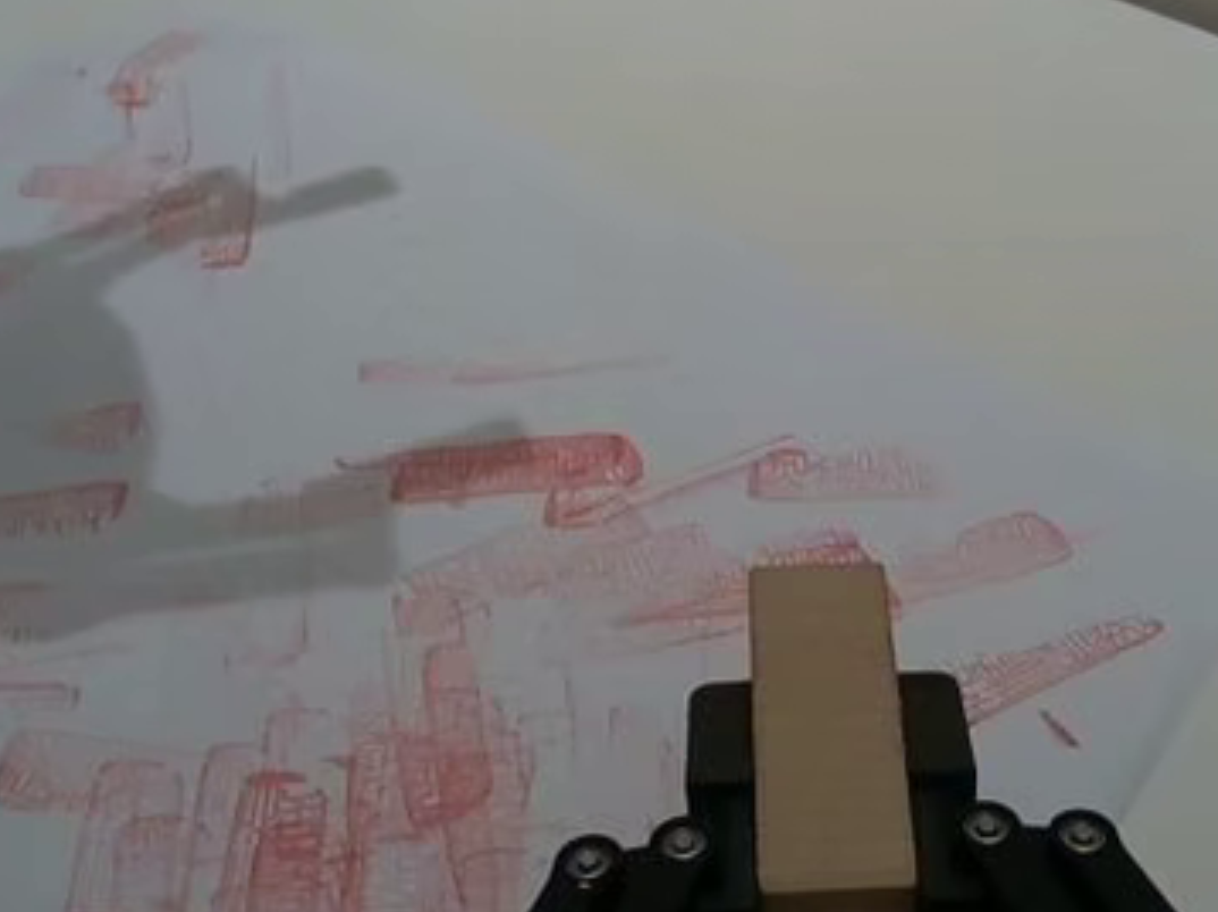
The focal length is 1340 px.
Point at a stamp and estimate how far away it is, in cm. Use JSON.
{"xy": [825, 763], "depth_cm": 14.9}
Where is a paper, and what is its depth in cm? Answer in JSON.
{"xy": [185, 685], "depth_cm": 19.4}
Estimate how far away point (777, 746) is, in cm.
15.0
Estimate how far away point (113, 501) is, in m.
0.218
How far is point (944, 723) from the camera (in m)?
0.154
